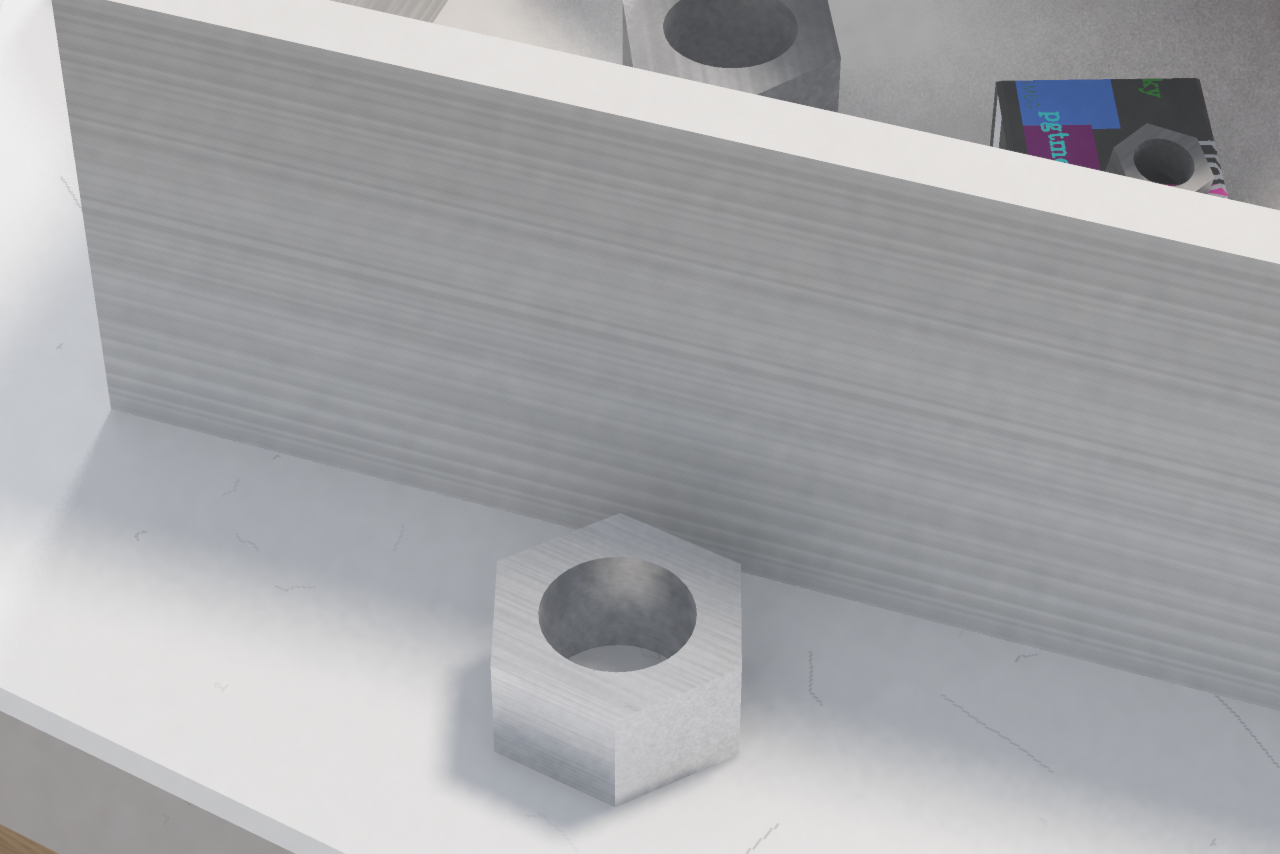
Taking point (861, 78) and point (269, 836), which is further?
point (861, 78)

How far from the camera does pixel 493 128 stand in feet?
1.398

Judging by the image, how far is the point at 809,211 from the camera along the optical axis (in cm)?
41.7

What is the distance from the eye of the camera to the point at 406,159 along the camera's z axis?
435 mm

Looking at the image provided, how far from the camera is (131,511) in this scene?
47.3 centimetres

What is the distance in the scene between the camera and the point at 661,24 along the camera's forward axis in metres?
0.523

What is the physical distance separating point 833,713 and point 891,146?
8.0 centimetres

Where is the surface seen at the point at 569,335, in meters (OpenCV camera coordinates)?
(-0.009, -0.012, 0.446)

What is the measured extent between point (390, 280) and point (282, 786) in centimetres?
6.9

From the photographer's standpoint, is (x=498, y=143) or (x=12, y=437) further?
(x=12, y=437)

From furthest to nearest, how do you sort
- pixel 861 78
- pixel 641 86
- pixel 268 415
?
1. pixel 861 78
2. pixel 268 415
3. pixel 641 86

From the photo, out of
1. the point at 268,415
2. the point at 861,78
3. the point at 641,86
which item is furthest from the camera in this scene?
the point at 861,78

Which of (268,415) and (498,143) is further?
(268,415)

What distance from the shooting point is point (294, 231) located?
1.479 ft

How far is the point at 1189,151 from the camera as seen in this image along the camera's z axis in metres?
0.478

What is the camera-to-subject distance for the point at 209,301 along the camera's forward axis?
0.466 meters

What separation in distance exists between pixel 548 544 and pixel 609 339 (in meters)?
0.028

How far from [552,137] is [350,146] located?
30 millimetres

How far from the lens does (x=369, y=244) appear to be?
44.8 cm

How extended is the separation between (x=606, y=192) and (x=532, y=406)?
0.138 feet

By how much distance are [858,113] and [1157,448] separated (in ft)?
0.416

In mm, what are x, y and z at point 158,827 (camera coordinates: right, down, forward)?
(-64, 53, 445)

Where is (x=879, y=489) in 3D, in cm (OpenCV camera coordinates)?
(3.2, 0.8, 44.5)
